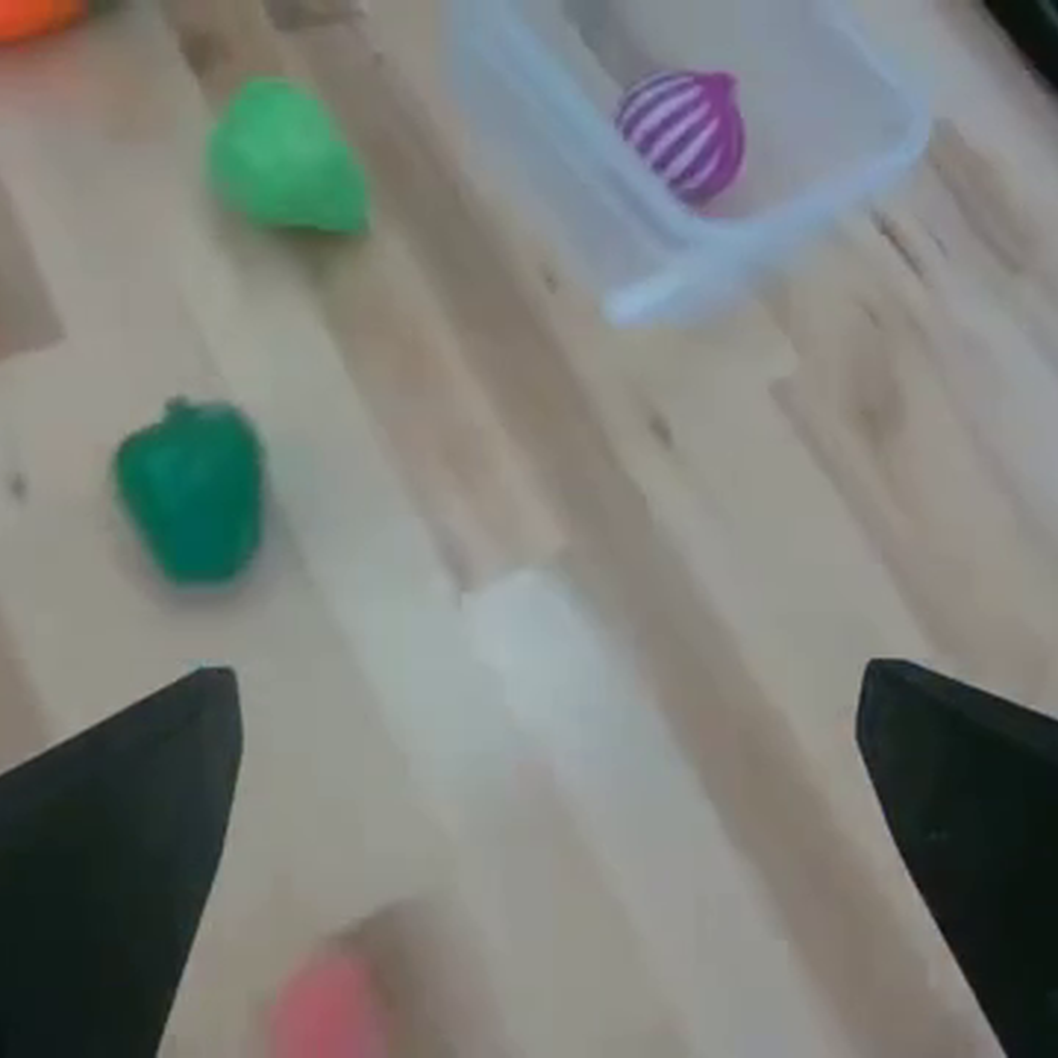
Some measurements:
**How wide does the dark green pepper seen at (186, 465) measure?
1: 43 mm 2: 29 mm**
1

**Compare the depth of the dark green pepper seen at (186, 465) and the purple striped toy; which is closer to the camera?
1: the purple striped toy 2: the dark green pepper**
2

